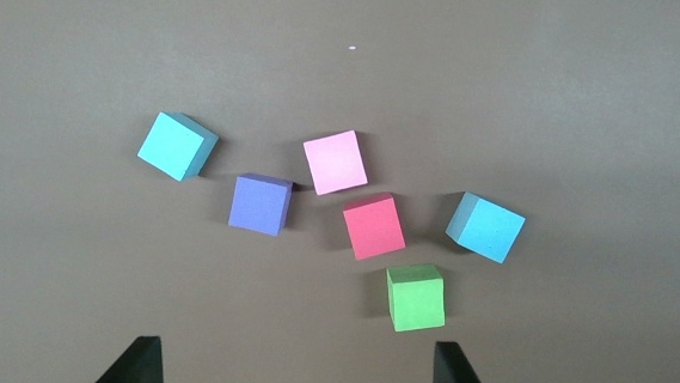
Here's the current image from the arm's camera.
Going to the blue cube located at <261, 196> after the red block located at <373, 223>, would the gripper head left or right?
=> Left.
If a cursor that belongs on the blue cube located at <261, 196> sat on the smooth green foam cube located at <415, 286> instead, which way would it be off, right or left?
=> Right.
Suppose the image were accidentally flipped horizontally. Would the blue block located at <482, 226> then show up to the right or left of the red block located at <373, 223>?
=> Left.
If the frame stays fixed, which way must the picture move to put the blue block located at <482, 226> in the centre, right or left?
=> Left.
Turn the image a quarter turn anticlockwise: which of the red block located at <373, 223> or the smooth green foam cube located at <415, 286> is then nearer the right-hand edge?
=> The smooth green foam cube.
